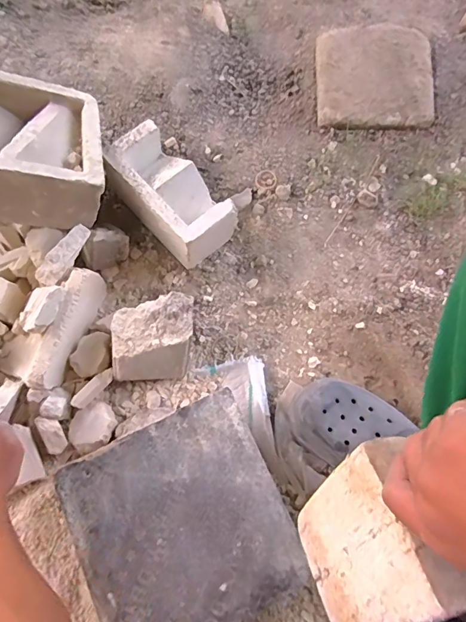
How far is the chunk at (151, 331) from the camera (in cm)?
61.2
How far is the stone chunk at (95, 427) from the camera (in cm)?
59.4
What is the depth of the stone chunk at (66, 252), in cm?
60.3
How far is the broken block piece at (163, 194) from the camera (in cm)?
69.0
